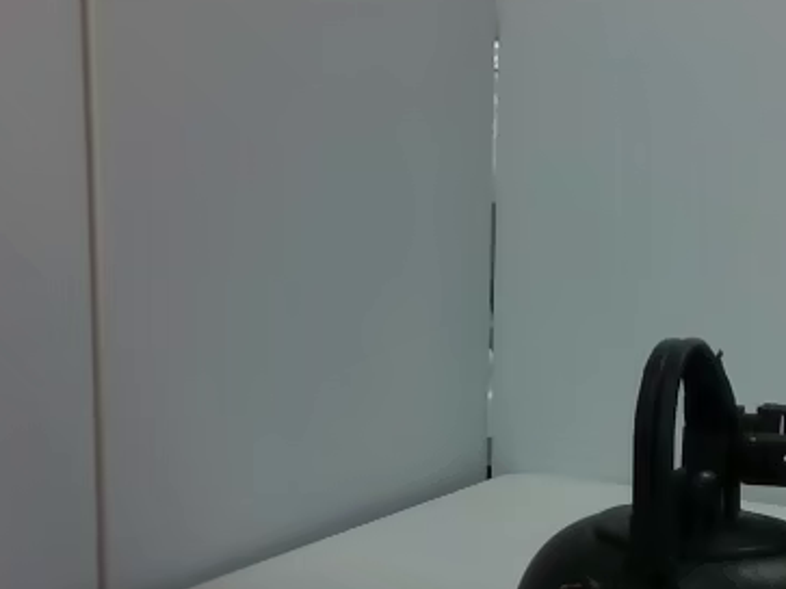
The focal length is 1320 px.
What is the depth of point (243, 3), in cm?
71.0
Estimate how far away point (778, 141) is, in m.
0.890
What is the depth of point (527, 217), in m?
0.980
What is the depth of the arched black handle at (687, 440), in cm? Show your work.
Real size ≈ 6.8 cm
Edge pixels: (684, 532), (691, 340)
Size in pixels = sqrt((691 - 684)^2 + (532 - 340)^2) = 192 px
Distance = focal length * real size / size in pixels = 1320 * 6.8 / 192 = 46.8 cm
